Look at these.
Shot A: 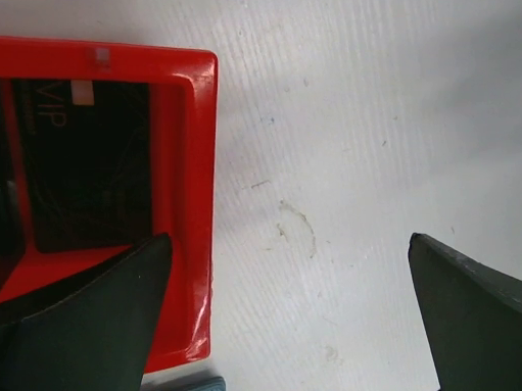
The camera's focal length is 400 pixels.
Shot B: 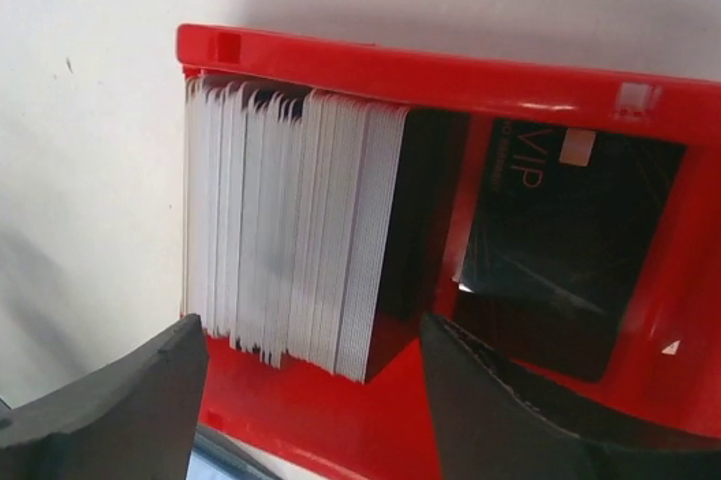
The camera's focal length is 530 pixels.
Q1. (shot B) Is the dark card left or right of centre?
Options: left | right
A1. right

